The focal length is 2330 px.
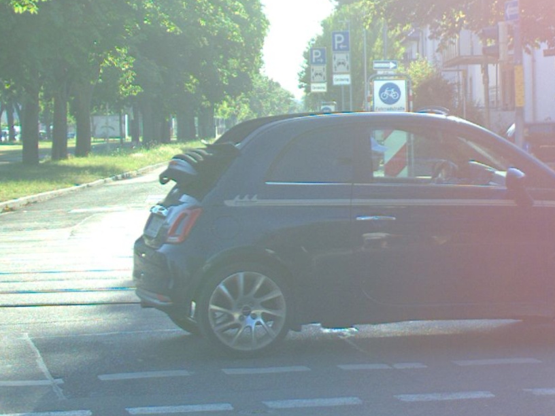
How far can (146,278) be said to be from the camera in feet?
45.5

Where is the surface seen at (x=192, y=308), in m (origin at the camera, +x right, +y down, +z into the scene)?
(-0.50, 0.60, 13.92)

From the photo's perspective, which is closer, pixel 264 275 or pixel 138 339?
pixel 264 275

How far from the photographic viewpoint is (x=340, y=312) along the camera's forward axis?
14155 mm

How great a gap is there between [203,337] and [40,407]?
1.63m

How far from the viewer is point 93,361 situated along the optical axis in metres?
14.2

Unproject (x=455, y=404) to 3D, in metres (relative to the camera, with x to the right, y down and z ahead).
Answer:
(0.93, 1.01, 12.12)

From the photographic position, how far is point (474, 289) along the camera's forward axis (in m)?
14.3

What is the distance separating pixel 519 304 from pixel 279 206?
162 centimetres

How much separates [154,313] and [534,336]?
2.40 meters

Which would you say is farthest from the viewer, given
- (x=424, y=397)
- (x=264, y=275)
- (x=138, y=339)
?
(x=138, y=339)

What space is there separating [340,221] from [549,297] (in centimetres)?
140

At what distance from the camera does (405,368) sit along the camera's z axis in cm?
1363

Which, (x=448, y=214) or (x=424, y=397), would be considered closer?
(x=424, y=397)

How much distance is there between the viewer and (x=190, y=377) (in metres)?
13.4

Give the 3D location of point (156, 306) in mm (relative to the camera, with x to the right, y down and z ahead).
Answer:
(-712, 581, 13810)

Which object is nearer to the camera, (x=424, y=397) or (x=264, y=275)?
(x=424, y=397)

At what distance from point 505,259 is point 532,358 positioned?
650 millimetres

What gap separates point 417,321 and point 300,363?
799 millimetres

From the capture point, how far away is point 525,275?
47.3ft

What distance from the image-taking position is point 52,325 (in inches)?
643

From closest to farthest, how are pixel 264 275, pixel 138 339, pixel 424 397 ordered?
pixel 424 397 < pixel 264 275 < pixel 138 339

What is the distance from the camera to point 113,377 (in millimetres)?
13470
